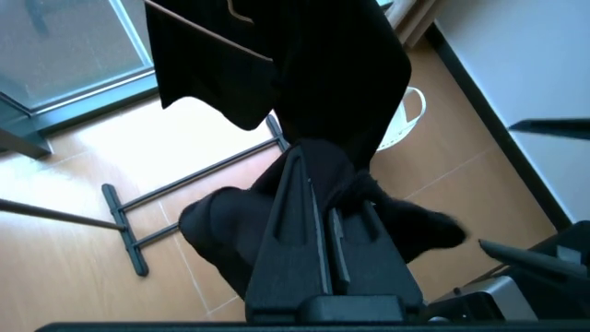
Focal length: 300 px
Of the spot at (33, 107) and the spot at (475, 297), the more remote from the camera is the spot at (33, 107).
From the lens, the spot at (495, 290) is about 0.5 m away.
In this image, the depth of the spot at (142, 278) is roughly 1.2 m.
